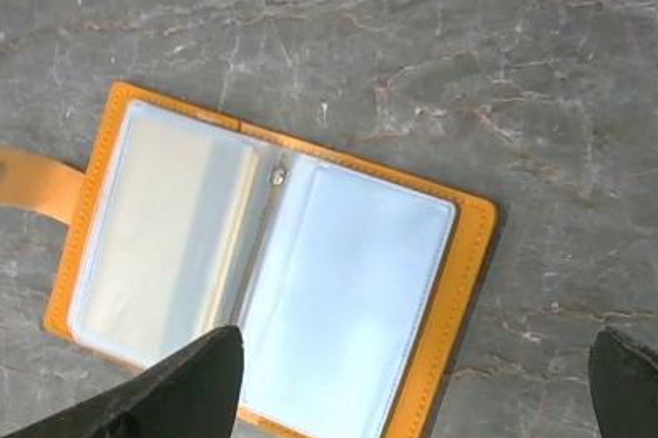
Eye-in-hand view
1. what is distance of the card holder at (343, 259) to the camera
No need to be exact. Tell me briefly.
Looks like 9 inches.
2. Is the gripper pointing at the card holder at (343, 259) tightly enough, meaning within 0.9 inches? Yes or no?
no
